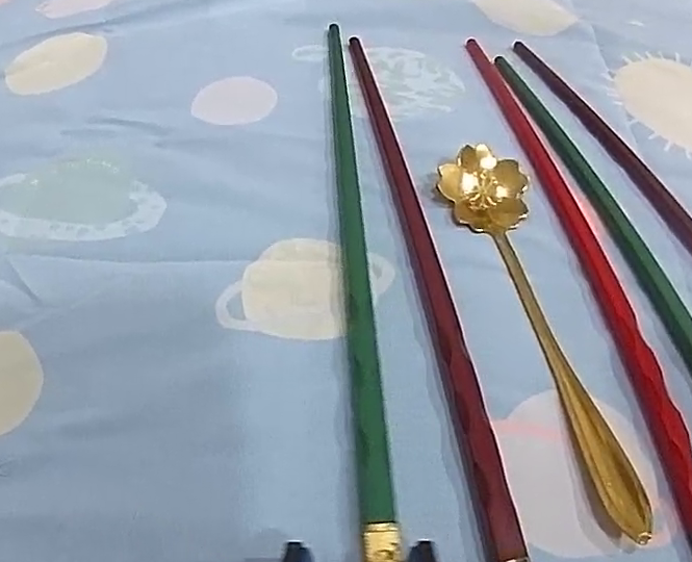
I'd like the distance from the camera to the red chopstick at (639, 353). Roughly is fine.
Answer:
approximately 15 centimeters
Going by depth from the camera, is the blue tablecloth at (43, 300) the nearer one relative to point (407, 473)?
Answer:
no
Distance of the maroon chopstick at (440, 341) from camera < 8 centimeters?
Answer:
no
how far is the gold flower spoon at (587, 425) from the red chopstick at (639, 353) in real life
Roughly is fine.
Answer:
approximately 3 centimeters
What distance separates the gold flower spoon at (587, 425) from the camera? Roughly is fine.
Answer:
approximately 14 centimeters
